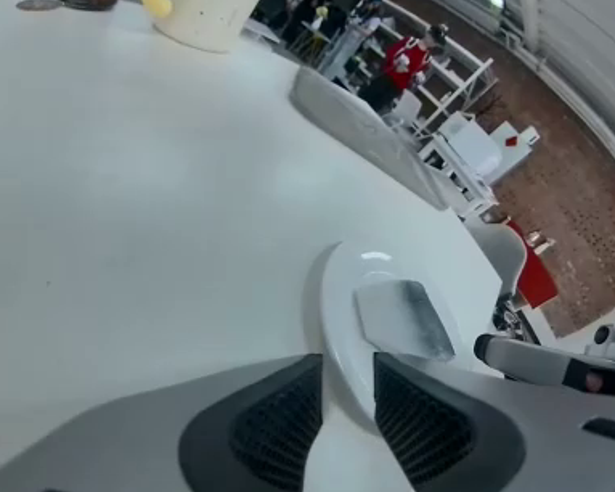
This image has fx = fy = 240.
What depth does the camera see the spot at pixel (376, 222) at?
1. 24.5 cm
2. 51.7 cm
1
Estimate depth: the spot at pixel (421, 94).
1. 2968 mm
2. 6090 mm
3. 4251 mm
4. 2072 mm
1
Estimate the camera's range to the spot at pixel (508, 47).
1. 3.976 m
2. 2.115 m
2
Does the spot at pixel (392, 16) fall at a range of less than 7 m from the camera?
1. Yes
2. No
1
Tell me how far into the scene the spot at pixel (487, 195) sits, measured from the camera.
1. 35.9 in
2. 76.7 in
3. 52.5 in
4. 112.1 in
3
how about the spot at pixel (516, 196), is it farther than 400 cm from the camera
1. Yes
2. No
2
